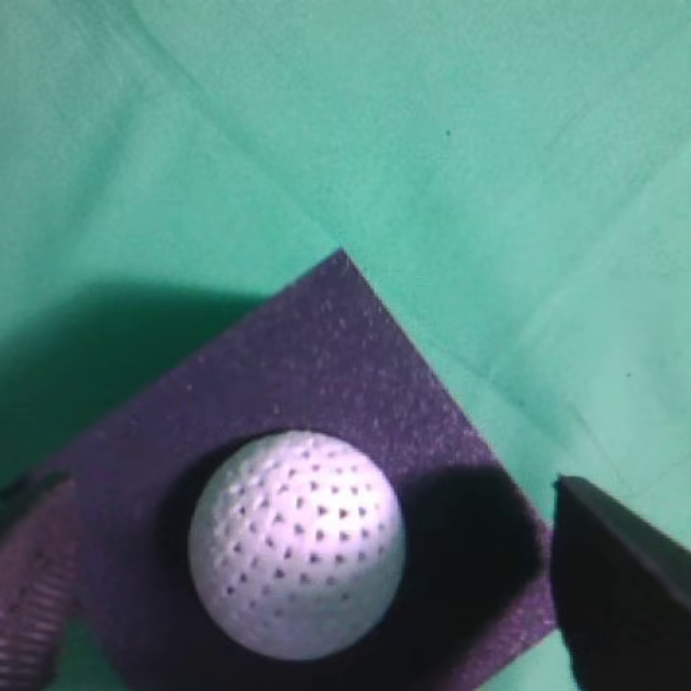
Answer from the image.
(1) Lateral offset, tool tip to the ball?
Solution: Left 2 mm
